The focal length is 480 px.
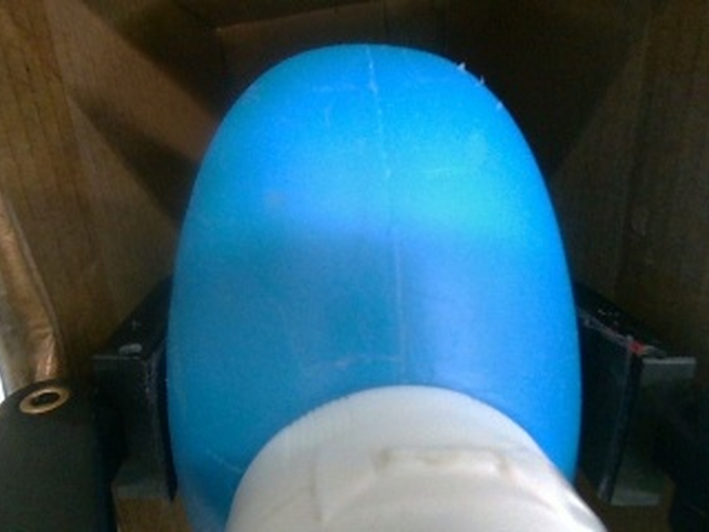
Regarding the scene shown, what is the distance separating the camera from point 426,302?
0.208 ft

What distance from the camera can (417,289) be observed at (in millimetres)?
63

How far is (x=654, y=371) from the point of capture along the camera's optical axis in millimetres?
73

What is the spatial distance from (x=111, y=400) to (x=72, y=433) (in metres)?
0.012

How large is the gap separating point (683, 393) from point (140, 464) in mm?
82

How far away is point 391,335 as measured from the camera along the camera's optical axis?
6.2 centimetres

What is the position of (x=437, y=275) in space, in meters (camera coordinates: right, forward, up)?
(0.011, 0.064, -0.001)

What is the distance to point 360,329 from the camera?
6.2 cm

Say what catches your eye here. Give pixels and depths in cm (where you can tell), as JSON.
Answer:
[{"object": "blue bottle", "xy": [371, 275], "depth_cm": 6.3}, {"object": "white cap", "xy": [404, 471]}]

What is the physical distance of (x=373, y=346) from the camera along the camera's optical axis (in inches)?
2.44

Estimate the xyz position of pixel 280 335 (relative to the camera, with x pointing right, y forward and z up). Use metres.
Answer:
(-0.010, 0.063, -0.009)

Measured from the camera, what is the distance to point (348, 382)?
0.203 feet

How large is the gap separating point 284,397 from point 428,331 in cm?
2.1

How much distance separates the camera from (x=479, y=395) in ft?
0.209
